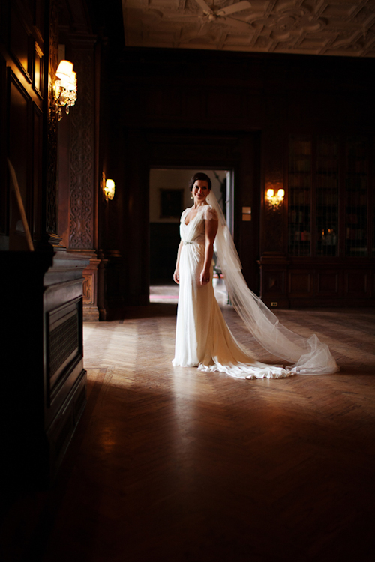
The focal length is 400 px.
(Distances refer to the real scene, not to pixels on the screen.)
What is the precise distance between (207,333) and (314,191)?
243 inches

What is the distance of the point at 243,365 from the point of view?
3.46 meters

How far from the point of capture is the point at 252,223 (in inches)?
340

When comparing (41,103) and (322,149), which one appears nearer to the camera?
(41,103)

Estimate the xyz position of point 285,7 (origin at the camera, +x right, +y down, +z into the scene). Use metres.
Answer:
(1.68, -4.71, 6.80)

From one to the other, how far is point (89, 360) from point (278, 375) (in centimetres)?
172

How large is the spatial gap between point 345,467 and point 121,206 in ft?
23.8

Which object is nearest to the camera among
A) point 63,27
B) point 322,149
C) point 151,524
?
point 151,524

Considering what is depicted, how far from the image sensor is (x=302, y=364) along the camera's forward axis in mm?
3498

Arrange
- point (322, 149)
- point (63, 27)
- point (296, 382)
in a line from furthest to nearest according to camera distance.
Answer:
point (322, 149) > point (63, 27) > point (296, 382)

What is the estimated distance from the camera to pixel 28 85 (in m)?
2.77

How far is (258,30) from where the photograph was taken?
744 centimetres

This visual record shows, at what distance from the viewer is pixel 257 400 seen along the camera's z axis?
2635mm

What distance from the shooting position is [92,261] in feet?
20.4

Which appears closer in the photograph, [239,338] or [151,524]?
[151,524]

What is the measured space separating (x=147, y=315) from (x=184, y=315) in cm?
347

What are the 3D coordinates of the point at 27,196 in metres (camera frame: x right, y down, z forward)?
(-1.17, -0.61, 2.88)

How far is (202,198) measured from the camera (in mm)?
3660

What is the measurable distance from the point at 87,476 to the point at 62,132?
5.91 m

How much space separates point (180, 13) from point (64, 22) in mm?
2150

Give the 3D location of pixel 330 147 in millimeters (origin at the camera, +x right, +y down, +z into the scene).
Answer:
(3134, -2920, 8672)

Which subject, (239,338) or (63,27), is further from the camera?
(63,27)

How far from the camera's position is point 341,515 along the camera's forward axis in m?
1.41
